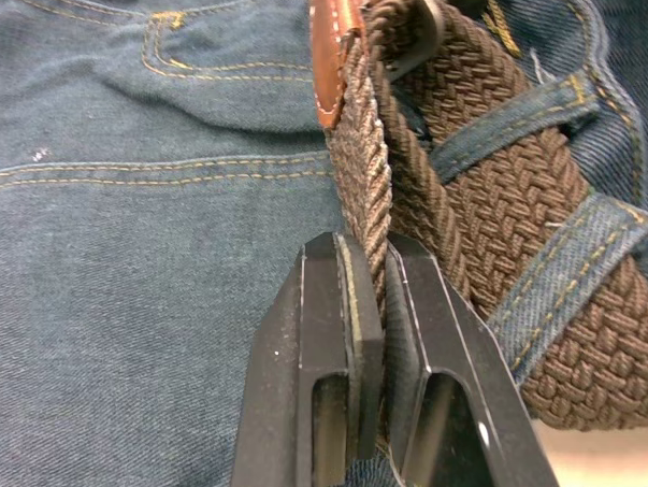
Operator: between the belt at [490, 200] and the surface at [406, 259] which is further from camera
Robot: belt at [490, 200]
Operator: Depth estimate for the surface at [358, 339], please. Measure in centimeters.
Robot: 6.3
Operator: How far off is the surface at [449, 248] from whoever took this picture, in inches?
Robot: 3.6
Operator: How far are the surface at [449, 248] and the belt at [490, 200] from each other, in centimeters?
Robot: 2.1
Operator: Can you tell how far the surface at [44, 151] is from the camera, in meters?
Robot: 0.173
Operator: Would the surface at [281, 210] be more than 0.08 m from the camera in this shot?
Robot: yes
